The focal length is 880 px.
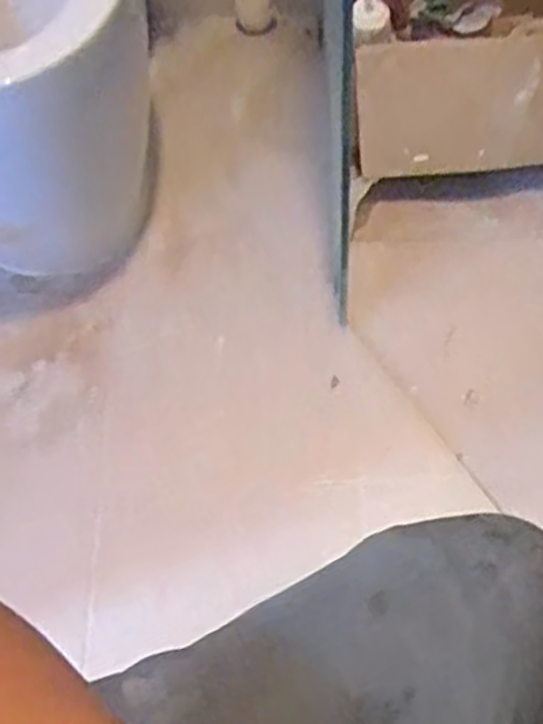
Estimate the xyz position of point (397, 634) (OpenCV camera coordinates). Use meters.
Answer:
(0.060, 0.130, 0.408)

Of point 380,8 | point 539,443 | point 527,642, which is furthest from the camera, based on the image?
point 380,8

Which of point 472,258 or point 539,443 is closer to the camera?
point 539,443

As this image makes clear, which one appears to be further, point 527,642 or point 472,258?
point 472,258

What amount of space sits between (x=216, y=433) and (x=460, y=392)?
319 millimetres

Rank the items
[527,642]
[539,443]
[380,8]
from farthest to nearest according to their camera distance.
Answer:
[380,8] → [539,443] → [527,642]

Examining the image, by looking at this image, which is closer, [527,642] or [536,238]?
[527,642]

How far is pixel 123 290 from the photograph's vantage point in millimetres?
1206

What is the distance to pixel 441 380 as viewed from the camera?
1.131m

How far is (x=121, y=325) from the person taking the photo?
118.2 centimetres

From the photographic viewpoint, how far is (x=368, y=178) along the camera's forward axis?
1.226m

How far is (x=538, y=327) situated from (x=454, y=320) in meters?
0.113

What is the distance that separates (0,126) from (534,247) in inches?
28.85

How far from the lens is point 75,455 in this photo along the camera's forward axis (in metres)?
1.154

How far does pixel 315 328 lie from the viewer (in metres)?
1.153

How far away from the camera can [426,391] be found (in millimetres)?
1124

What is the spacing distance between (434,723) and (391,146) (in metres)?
0.937

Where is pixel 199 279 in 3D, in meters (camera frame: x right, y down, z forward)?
(-0.097, -0.111, 1.195)

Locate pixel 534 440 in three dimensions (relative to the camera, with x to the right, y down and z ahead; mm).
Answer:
(330, 99, 1084)

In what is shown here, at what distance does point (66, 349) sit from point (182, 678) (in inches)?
31.35

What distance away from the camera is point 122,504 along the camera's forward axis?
114.6 centimetres

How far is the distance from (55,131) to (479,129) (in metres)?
0.582

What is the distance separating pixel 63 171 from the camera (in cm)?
104.5
